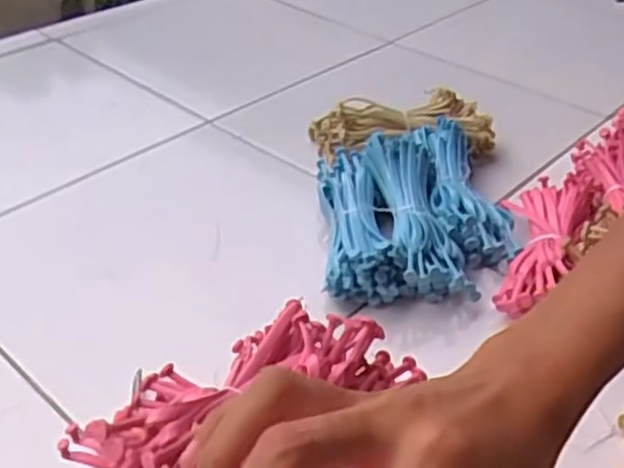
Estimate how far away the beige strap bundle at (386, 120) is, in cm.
95.0
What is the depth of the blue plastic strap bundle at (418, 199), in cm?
80.4
